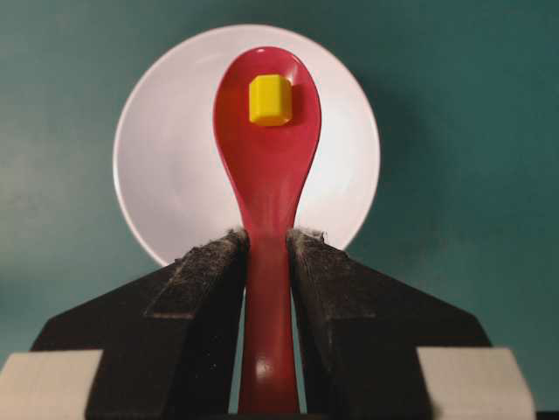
The yellow hexagonal prism block @ (269,98) is approximately 12 mm in width.
The actual distance between the yellow hexagonal prism block @ (269,98) and the red spoon @ (266,157) is close to 16 mm.
